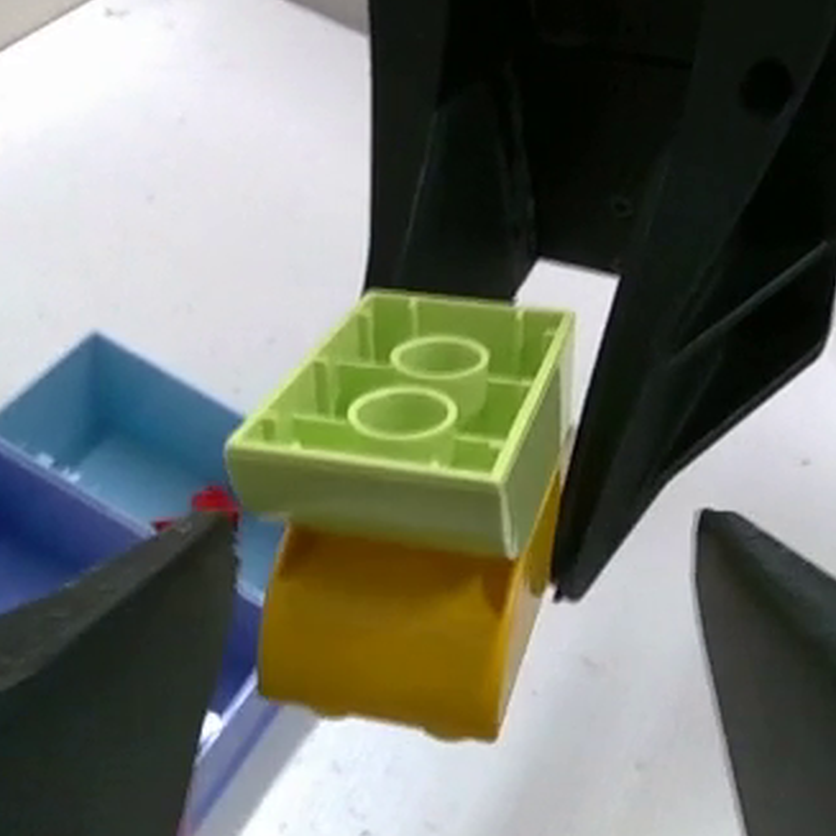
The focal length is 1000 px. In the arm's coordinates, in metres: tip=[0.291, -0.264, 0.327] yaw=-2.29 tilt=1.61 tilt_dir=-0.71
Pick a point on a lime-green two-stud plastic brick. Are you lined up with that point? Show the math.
Lime-green two-stud plastic brick: at (418, 433)
Going straight down, the gripper lands at: (456, 532)
Offset right in the image: about -0.010 m
Offset up in the image: about -0.006 m, ignoring height (the point only appears above the landing spot because of the viewpoint)
Image right, in the arm's axes = (cos(yaw), sin(yaw)) = (cos(-2.29), sin(-2.29)) = (-0.659, -0.752)
Image up, in the arm's axes = (-sin(yaw), cos(yaw)) = (0.752, -0.659)
Move = offset right * image right + offset up * image up = -0.010 * (-0.659, -0.752) + (-0.006) * (0.752, -0.659) = (0.002, 0.011) m
Goal = tip + move = (0.291, -0.264) + (0.002, 0.011) = (0.293, -0.253) m
Distance to move = sqrt(0.002^2 + 0.011^2) = 0.011 m
Lined up (within 0.02 m)? 0.011 < 0.02, so yes
